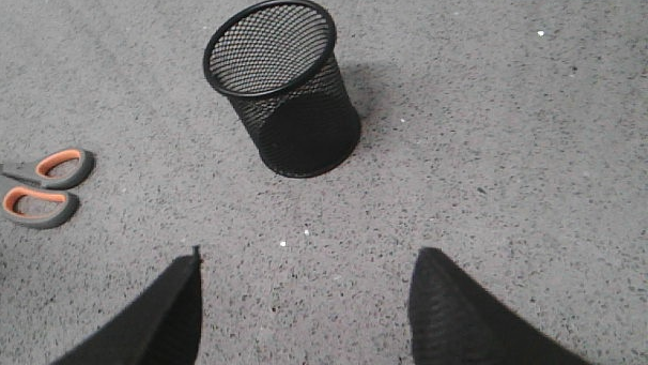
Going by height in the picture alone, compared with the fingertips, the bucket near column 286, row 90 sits higher.
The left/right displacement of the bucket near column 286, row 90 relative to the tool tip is 1 centimeter left.
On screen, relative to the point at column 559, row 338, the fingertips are higher.
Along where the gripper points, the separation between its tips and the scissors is 32 centimeters.
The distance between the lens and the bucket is 30 centimeters.
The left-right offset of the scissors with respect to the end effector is 23 centimeters left.
